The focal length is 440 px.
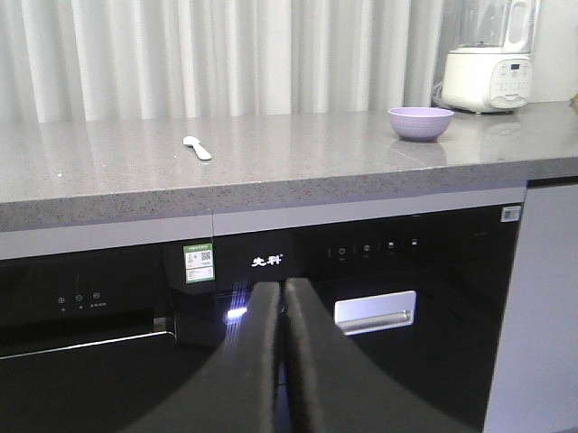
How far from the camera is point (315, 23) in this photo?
4.150ft

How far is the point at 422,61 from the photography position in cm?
139.1

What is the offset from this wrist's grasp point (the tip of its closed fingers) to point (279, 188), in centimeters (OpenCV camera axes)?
(0.0, -4.3, 57.1)

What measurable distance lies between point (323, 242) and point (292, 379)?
0.660 meters

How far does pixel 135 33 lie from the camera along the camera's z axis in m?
1.157

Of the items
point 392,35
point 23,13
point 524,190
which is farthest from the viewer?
point 392,35

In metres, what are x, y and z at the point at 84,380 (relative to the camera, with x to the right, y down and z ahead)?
(-0.309, 0.291, 0.714)

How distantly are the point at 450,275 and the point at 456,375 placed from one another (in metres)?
0.247

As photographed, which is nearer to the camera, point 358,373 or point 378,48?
point 358,373

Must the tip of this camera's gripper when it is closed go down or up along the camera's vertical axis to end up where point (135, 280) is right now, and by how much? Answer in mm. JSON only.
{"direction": "down", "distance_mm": 98}

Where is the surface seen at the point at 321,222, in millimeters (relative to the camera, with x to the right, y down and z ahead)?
(69, 42, 742)

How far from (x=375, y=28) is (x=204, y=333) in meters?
1.003

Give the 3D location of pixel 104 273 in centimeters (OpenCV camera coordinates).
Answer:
(-26.3, 11.5, 67.4)

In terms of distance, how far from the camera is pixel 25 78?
1163 mm

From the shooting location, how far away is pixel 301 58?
130.1cm

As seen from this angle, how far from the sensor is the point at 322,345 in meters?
0.084

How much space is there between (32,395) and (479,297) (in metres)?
0.806

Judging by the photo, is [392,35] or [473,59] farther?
[392,35]

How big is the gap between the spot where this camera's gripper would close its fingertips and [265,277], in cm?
64.0

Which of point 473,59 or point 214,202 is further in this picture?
point 473,59

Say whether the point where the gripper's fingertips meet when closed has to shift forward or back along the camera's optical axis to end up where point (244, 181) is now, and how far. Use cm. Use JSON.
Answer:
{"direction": "forward", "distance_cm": 56.2}

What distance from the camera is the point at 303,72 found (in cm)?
131.7

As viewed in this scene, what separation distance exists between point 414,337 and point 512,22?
921mm

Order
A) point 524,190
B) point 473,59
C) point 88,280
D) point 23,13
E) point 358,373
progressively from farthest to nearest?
1. point 473,59
2. point 23,13
3. point 524,190
4. point 88,280
5. point 358,373

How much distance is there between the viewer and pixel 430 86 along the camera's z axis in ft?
4.606

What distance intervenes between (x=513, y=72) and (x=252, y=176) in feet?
2.946

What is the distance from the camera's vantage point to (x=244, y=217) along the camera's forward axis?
704 mm
